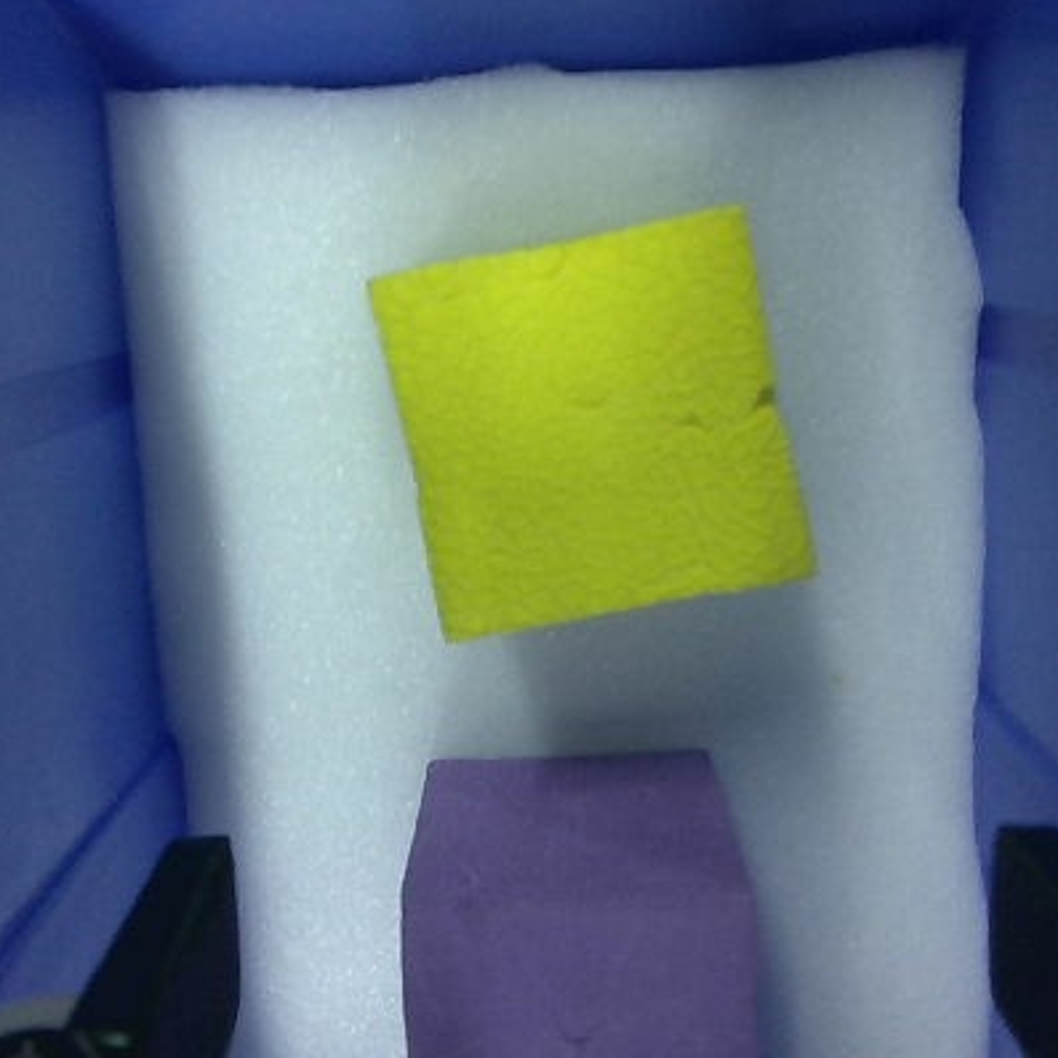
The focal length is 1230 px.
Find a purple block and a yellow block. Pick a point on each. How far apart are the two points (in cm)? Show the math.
Purple block: at (584, 902), depth ≈ 20.2 cm
Yellow block: at (595, 422), depth ≈ 18.8 cm
Gap in the image plane ≈ 7.9 cm
Depth gap = 20.2 - 18.8 = 1.4 cm
Total distance = sqrt(gap in the image plane^2 + depth gap^2) = sqrt(7.9^2 + 1.4^2) = 8.0 cm
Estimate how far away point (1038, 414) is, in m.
0.219
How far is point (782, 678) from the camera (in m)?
0.256
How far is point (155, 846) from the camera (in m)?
0.247
